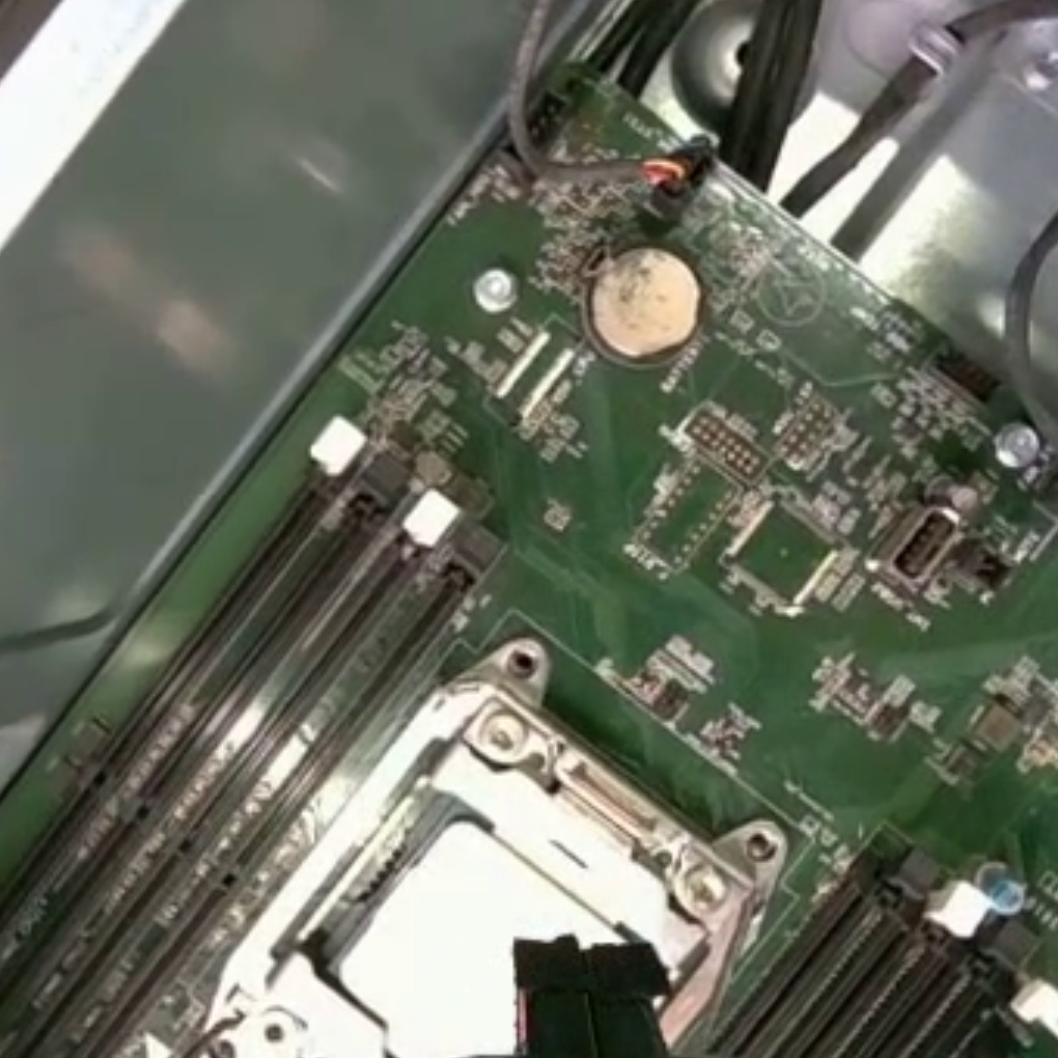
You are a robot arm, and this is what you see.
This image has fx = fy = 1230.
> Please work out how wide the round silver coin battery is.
0.020 metres.
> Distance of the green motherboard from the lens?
0.230 metres.
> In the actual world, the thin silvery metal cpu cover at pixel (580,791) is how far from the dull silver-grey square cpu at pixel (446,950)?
0.038 metres.
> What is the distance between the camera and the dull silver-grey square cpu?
0.224 metres.
